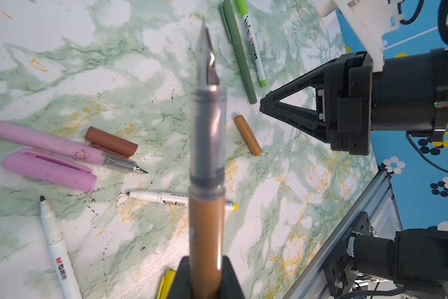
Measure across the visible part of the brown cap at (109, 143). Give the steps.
True size ≈ 4.1 cm
Endpoints: (86, 134), (134, 153)
Apparent size = √((134 − 86)² + (153 − 134)²) = 52 px
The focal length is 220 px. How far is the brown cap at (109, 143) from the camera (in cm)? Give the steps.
Distance = focal length × true size ÷ apparent size = 220 × 4.1 ÷ 52 = 17.3 cm
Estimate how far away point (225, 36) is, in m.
0.302
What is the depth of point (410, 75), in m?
0.162
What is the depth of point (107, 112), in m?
0.196
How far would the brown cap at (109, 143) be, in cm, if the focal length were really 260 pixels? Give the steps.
Distance = focal length × true size ÷ apparent size = 260 × 4.1 ÷ 52 = 20.5 cm
